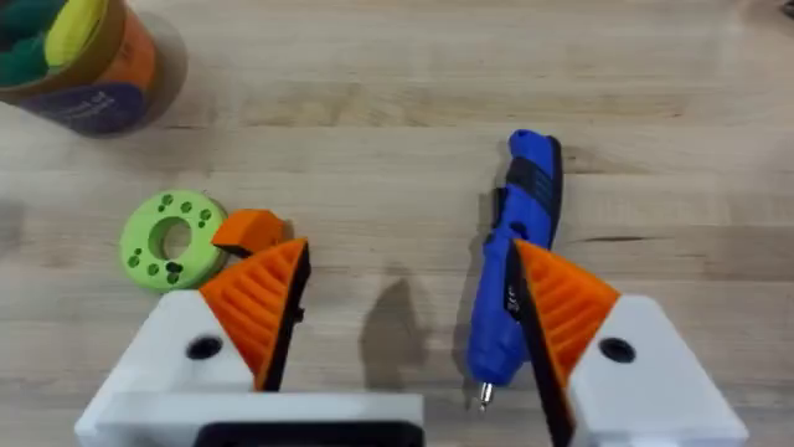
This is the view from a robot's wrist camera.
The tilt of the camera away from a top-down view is 14°.
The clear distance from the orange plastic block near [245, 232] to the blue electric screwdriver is 15.8 centimetres.
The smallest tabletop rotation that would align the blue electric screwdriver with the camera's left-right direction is 75°.
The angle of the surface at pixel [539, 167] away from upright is 87°.
